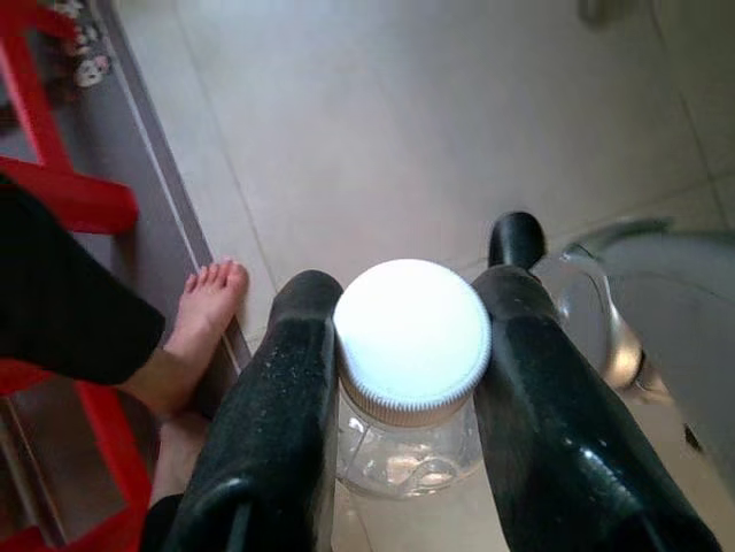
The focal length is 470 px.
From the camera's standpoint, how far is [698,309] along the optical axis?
0.186 meters

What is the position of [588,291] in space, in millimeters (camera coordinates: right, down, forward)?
(138, 12, 288)

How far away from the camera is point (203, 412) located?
0.730 m

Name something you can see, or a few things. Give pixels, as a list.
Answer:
- clear plastic bottle [410,336]

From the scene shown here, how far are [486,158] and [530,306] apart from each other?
0.588 meters

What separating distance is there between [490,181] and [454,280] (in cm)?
58.1

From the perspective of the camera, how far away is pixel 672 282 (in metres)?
0.206

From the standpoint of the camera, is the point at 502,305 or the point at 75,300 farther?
the point at 75,300

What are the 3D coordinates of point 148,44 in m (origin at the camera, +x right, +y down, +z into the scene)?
(-0.330, -0.342, 0.689)

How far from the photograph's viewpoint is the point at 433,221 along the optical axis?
0.651m

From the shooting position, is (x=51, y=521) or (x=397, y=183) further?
(x=51, y=521)

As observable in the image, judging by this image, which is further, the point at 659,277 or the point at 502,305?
the point at 659,277

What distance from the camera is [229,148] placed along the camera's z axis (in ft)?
2.246

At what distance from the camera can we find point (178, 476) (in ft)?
2.119

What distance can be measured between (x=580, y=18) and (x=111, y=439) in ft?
2.913

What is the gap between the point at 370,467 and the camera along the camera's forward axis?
4.66 inches

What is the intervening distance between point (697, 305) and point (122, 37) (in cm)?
81.1

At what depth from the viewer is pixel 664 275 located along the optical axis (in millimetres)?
212
